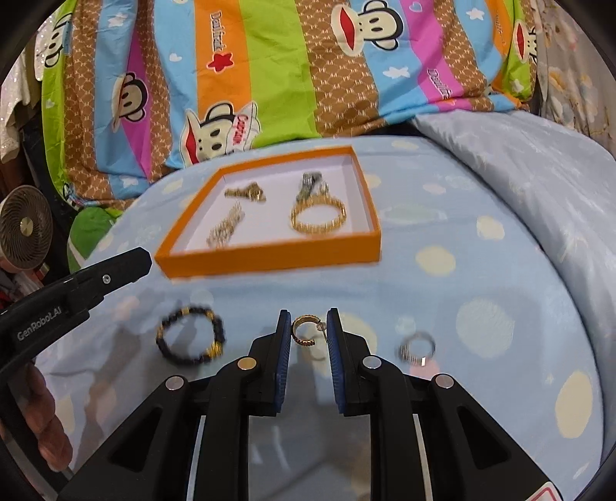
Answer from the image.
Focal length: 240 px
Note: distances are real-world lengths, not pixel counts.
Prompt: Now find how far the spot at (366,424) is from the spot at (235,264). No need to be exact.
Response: 156 millimetres

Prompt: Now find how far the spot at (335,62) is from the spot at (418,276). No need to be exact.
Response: 556 millimetres

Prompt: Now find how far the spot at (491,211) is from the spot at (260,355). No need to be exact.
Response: 275 millimetres

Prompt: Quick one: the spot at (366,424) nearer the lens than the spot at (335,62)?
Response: yes

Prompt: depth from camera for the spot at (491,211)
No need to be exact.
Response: 211 millimetres

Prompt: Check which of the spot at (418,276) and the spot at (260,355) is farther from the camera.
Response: the spot at (418,276)

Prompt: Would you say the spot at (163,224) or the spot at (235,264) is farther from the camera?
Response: the spot at (163,224)

